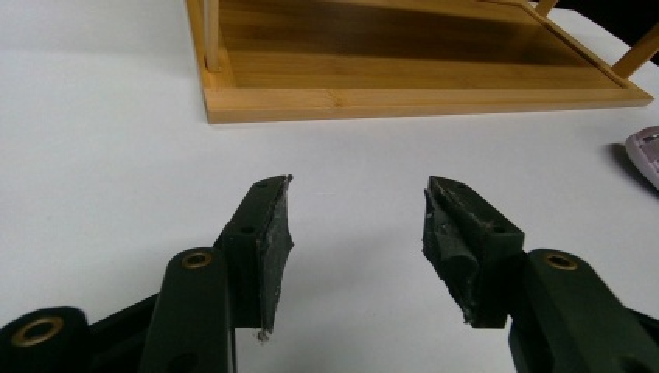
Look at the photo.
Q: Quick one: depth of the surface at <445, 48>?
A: 32.1cm.
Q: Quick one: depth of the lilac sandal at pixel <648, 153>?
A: 26.2cm.
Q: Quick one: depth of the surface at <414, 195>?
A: 19.8cm.
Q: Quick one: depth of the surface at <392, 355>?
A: 13.9cm.
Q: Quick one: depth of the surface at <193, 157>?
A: 17.4cm.
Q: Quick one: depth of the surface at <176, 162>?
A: 16.9cm.
